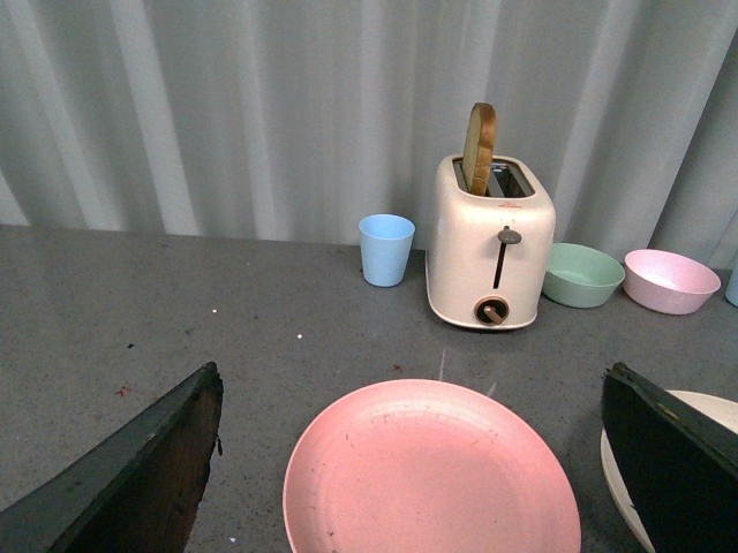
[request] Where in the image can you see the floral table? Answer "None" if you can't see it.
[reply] None
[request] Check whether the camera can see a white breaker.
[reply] No.
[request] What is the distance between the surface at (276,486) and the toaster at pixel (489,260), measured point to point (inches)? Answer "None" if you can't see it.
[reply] 12.4 in.
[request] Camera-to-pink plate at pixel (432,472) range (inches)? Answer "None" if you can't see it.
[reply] 15.7 in.
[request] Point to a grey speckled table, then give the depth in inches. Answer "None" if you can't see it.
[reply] (104,300), 24.0 in
